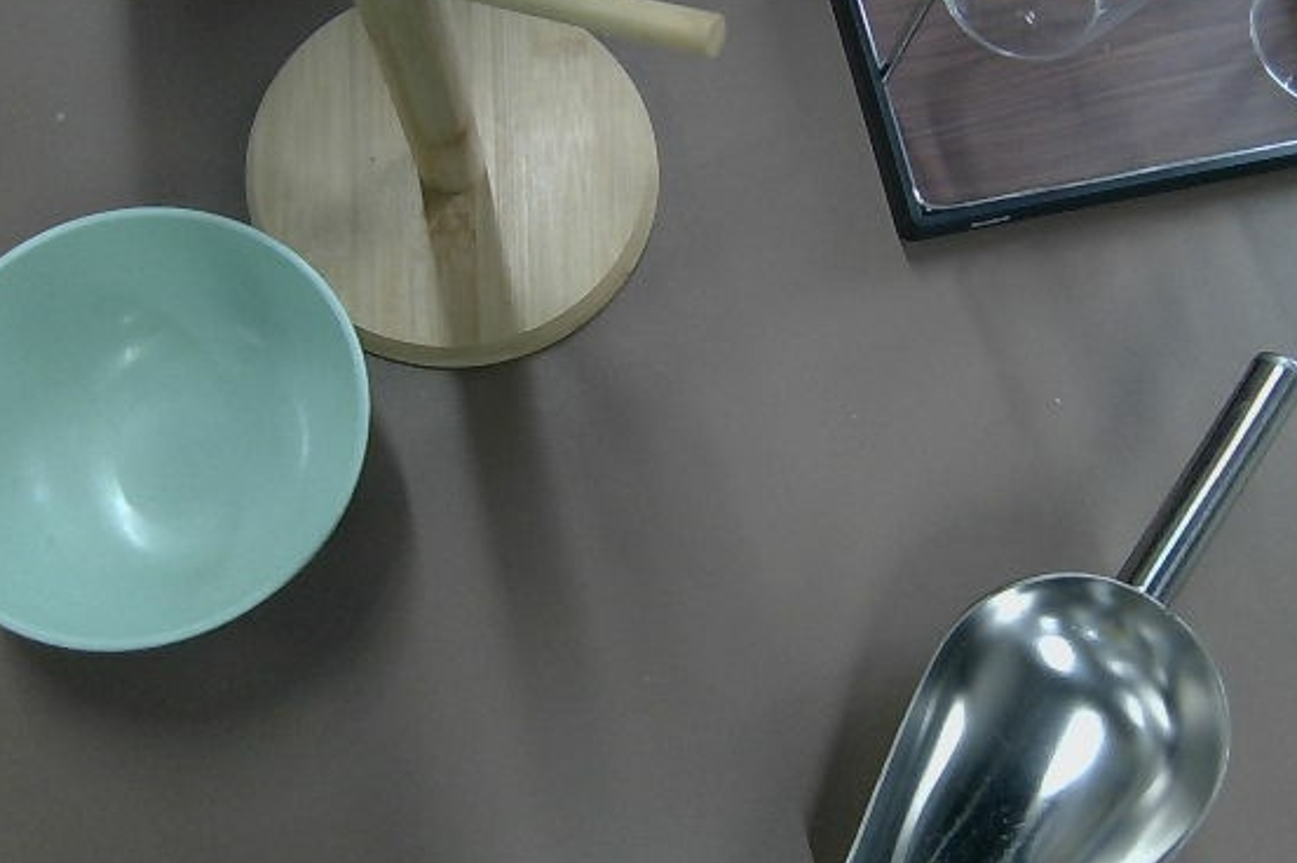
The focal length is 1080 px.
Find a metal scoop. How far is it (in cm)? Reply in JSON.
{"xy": [1058, 753], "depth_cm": 35.1}
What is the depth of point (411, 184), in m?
0.393
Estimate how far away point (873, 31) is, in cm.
42.8
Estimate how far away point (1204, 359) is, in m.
0.415
